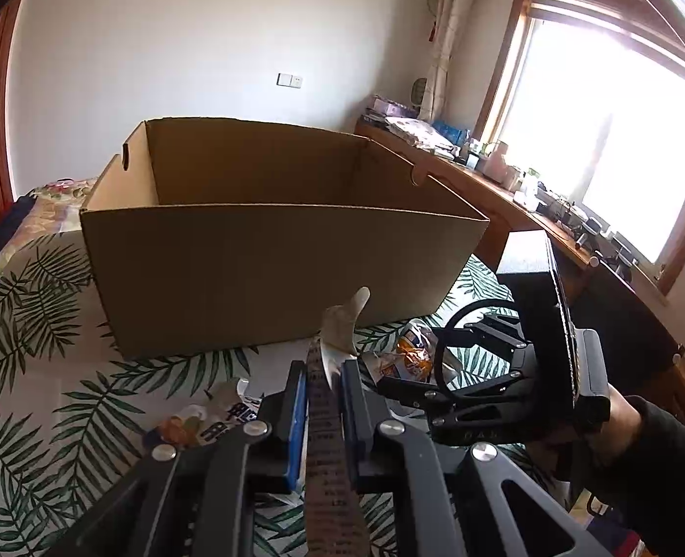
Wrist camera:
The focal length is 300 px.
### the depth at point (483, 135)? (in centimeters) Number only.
162.6

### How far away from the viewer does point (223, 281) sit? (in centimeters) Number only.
16.5

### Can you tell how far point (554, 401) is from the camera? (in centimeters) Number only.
12.9

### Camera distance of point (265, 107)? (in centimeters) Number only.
170.7

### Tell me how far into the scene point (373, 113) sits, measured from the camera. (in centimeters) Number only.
192.8

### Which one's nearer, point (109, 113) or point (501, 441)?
point (501, 441)

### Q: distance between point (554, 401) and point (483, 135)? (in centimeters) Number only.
196.1

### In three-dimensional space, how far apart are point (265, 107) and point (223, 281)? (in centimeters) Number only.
195.6

